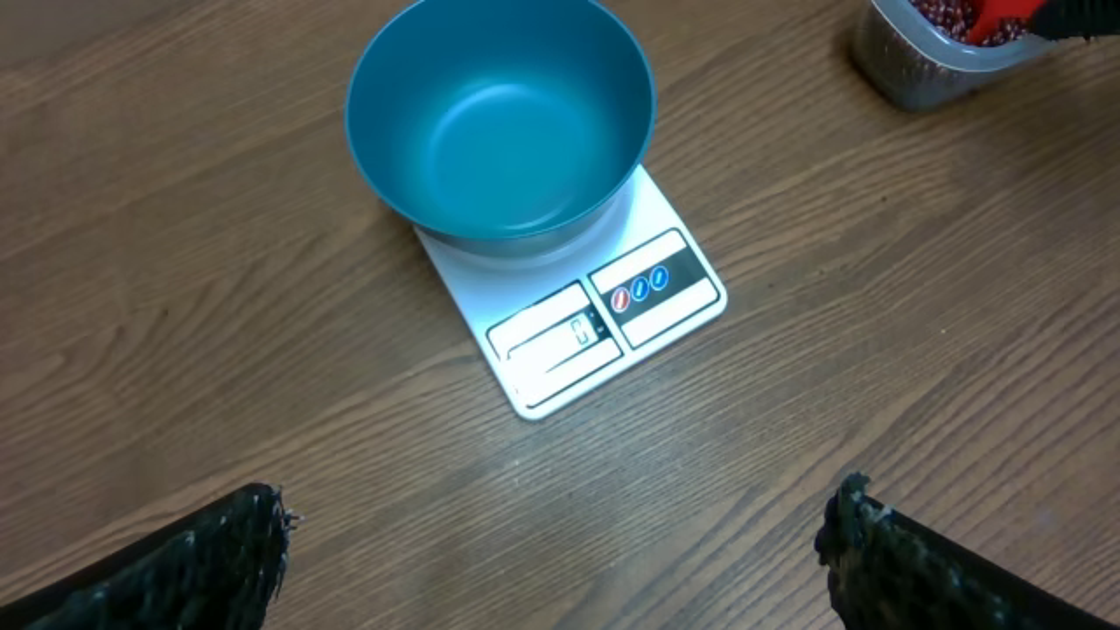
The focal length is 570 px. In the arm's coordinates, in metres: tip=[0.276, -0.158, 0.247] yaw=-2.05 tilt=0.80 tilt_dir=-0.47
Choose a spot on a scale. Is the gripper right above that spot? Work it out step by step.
Scale: pixel (578, 324)
Where the gripper would land: (561, 519)
Error right in the image ≈ 0.009 m
Error up in the image ≈ 0.113 m
Image right, in the arm's axes = (cos(yaw), sin(yaw)) = (cos(-2.05), sin(-2.05)) = (-0.461, -0.887)
Image up, in the arm's axes = (-sin(yaw), cos(yaw)) = (0.887, -0.461)
Move = error right × image right + error up × image up = 0.009 × (-0.461, -0.887) + 0.113 × (0.887, -0.461) = (0.096, -0.060) m
New position = tip + move = (0.276, -0.158) + (0.096, -0.060) = (0.372, -0.218) m
Distance to move = √(0.096² + (-0.060)²) = 0.113 m
Lined up (within 0.02 m)? 0.113 ≥ 0.02, so no
